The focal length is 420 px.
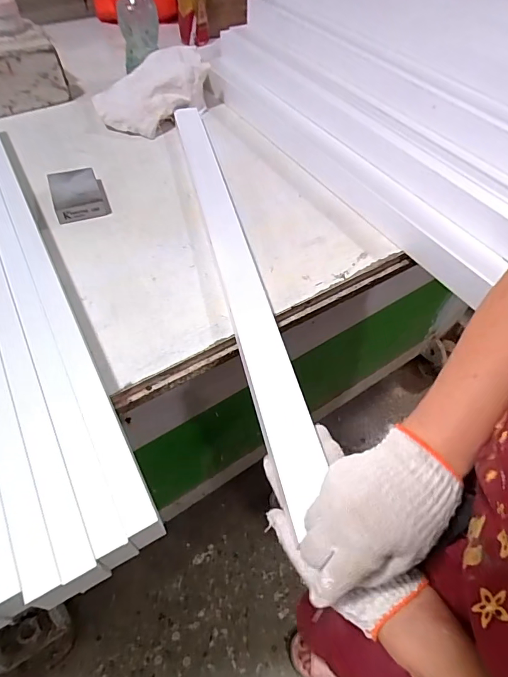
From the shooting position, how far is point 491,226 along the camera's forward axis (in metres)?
0.528

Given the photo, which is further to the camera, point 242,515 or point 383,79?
point 242,515

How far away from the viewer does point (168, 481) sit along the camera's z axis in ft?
2.980

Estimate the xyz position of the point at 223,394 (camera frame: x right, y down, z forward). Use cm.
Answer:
(-5.7, 10.5, 78.2)

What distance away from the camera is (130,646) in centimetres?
101.0

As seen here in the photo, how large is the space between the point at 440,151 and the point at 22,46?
849 mm

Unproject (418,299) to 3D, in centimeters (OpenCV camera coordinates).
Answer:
(46.8, -11.0, 118.5)

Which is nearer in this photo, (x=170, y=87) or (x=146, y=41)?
(x=170, y=87)

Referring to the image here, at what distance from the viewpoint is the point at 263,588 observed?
3.568 feet

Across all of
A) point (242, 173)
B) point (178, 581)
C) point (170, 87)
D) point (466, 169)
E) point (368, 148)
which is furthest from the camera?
point (178, 581)

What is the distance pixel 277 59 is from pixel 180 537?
3.963 feet

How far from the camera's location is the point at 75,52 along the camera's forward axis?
1.118 meters

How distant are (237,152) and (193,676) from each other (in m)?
1.164

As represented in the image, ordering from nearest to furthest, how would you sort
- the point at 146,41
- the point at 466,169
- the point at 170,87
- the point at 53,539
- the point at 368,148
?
the point at 53,539, the point at 466,169, the point at 368,148, the point at 170,87, the point at 146,41

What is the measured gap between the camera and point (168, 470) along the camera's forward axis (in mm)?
863

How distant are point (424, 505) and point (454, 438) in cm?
5.4

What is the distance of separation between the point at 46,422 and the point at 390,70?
0.724 metres

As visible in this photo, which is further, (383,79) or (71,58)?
(71,58)

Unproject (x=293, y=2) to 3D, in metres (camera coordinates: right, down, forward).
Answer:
(0.085, -0.713, 0.881)

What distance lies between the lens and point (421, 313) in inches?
47.72

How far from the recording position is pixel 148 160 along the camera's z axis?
75.3 cm

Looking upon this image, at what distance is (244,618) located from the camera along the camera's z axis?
1045mm

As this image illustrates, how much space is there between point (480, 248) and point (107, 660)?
3.879 ft
